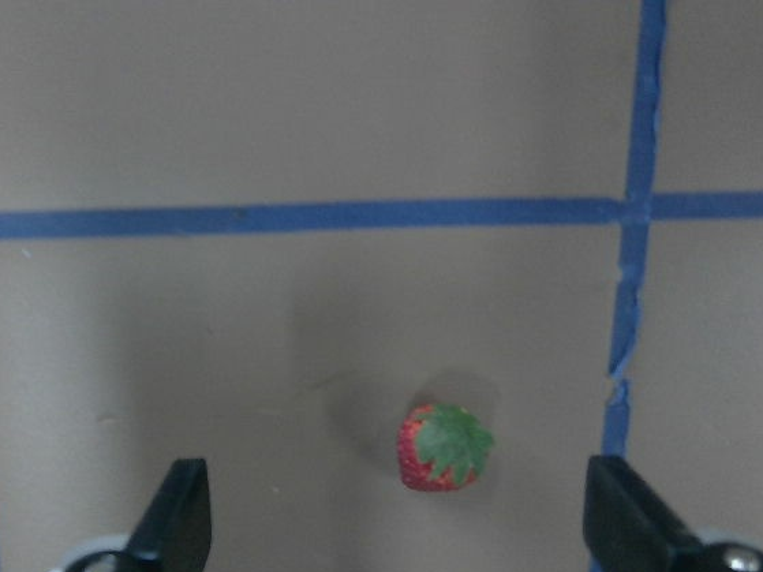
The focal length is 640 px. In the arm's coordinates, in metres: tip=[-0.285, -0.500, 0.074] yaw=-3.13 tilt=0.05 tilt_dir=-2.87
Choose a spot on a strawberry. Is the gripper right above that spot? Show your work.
Strawberry: pixel (442, 444)
Where the gripper would land: (375, 391)
Error right in the image ≈ 0.021 m
Error up in the image ≈ -0.011 m
Image right, in the arm's axes = (cos(yaw), sin(yaw)) = (cos(-3.13), sin(-3.13)) = (-1.000, -0.012)
Image up, in the arm's axes = (-sin(yaw), cos(yaw)) = (0.012, -1.000)
Move = error right × image right + error up × image up = 0.021 × (-1.000, -0.012) + (-0.011) × (0.012, -1.000) = (-0.021, 0.011) m
Goal = tip + move = (-0.285, -0.500) + (-0.021, 0.011) = (-0.306, -0.489) m
Distance to move = √((-0.021)² + 0.011²) = 0.024 m
Lined up (within 0.02 m)? 0.024 ≥ 0.02, so no
